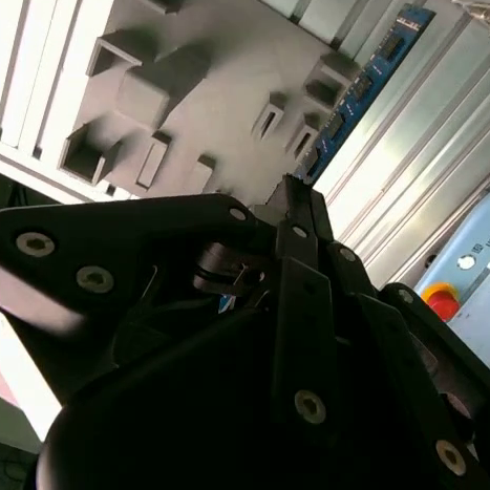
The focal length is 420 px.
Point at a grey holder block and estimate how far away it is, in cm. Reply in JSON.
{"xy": [86, 162], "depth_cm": 39.4}
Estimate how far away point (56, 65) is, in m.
0.370
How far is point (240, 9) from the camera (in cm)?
33.4
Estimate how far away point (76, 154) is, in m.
0.393
